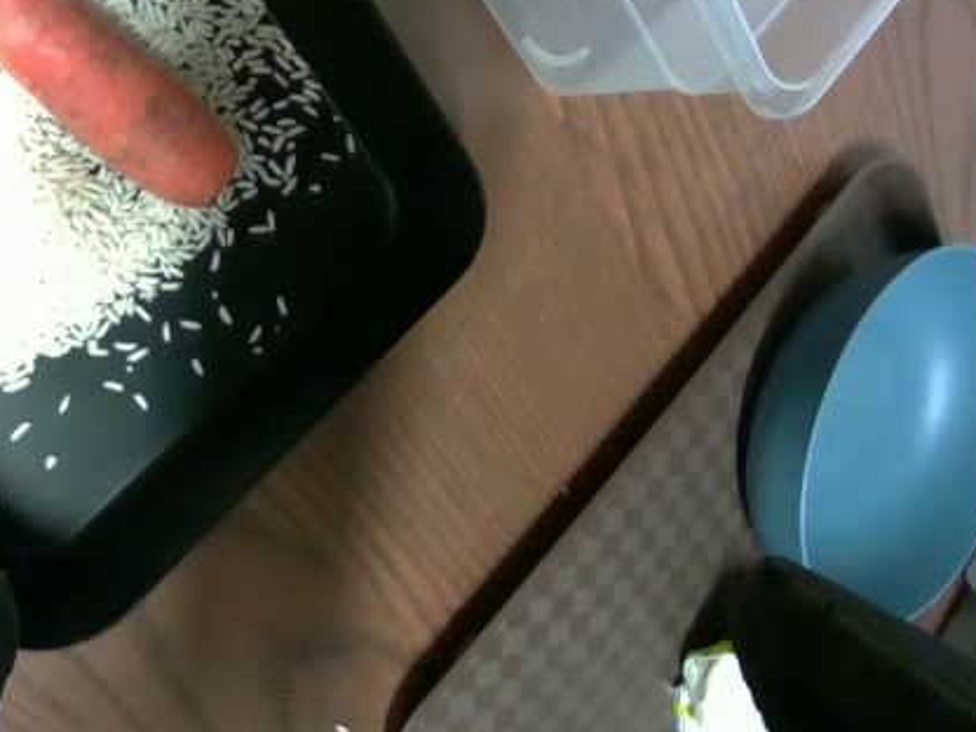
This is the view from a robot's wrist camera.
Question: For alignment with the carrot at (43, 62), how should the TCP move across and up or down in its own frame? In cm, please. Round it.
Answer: left 8 cm; up 5 cm

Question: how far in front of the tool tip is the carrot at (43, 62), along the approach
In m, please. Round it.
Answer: 0.12 m

